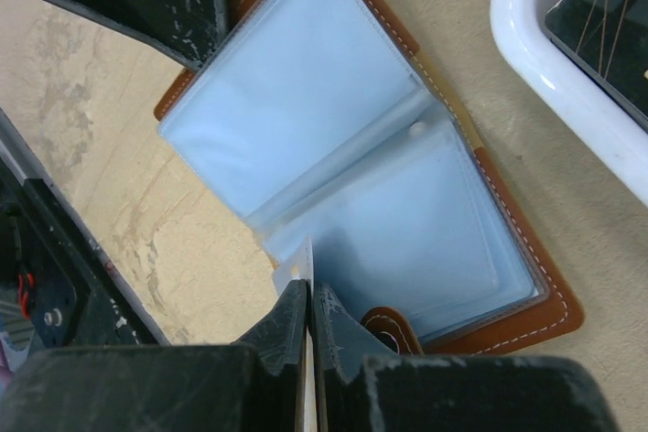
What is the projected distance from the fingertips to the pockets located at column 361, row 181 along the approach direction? Approximately 2.5 cm.
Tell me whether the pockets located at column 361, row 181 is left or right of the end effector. Right!
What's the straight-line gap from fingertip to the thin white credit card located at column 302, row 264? About 1.2 cm.
